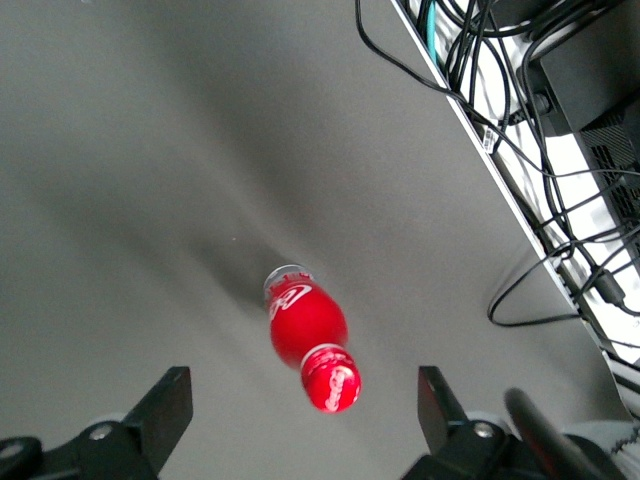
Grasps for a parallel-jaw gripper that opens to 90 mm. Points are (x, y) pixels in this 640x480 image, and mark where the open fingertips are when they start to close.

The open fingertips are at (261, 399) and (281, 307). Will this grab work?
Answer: No

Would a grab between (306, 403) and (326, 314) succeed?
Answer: Yes

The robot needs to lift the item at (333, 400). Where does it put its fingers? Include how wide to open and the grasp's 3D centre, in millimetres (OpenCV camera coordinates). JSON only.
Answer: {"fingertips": [[279, 384], [360, 337]], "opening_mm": 50, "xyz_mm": [-2, 65, 209]}

